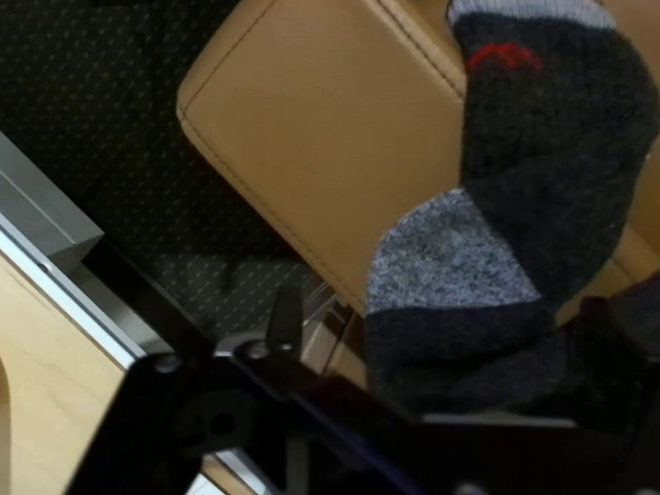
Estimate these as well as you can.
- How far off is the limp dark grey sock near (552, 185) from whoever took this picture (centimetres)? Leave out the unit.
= 18.6
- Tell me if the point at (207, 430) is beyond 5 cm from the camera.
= Yes.
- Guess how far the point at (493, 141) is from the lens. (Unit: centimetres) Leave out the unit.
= 19.0
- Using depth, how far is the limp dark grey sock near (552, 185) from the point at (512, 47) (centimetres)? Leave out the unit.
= 5.5
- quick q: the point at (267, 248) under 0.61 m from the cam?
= No.
